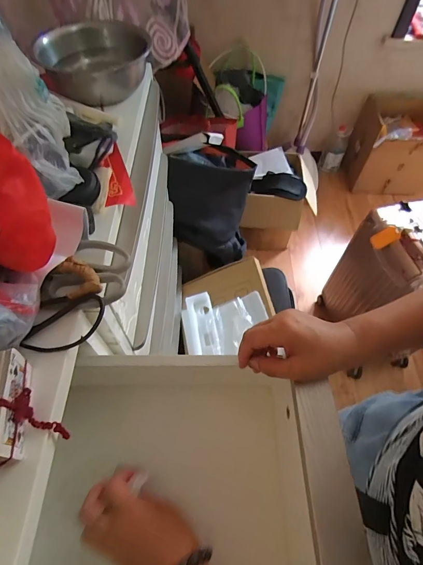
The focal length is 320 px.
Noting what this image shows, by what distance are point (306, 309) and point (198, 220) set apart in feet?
2.315

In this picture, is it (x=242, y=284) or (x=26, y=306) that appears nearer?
(x=26, y=306)

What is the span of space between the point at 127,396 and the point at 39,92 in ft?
1.301

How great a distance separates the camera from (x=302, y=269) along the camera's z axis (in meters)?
1.819

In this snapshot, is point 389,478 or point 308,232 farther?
point 308,232

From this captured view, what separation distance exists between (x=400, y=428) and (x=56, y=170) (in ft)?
1.816

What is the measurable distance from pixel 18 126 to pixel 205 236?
0.839m

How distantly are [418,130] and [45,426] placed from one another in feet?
6.348

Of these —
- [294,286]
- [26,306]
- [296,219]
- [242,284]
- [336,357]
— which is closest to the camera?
[26,306]

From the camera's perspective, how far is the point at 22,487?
28.4cm

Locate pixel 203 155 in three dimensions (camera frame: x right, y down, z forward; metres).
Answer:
(-0.027, -0.454, 1.160)

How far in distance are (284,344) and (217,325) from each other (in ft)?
2.469

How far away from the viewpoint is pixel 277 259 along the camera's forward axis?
5.500ft

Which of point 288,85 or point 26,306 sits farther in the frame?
point 288,85

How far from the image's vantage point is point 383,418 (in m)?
0.524

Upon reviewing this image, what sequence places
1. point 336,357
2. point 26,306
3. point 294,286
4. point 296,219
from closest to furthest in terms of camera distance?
1. point 26,306
2. point 336,357
3. point 296,219
4. point 294,286

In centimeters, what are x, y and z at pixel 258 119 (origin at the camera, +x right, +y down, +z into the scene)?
(20.8, -71.5, 141.9)

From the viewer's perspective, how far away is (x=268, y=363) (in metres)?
0.353

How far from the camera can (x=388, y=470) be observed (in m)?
0.407

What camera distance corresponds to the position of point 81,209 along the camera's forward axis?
1.274 ft

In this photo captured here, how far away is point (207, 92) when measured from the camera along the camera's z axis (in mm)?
1291

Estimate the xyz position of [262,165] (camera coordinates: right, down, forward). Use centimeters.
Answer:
(23.1, -53.4, 147.8)

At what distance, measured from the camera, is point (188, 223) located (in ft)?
3.630
